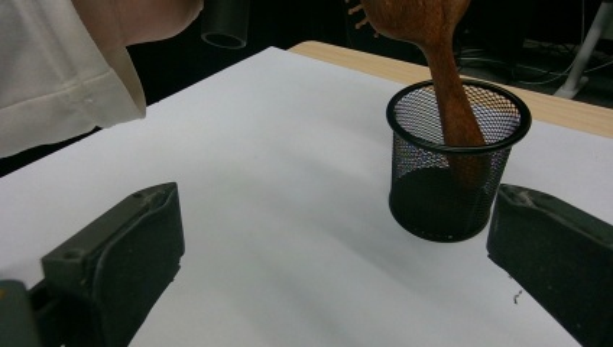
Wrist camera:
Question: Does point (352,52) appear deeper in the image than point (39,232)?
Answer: yes

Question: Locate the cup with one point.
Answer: (451,180)

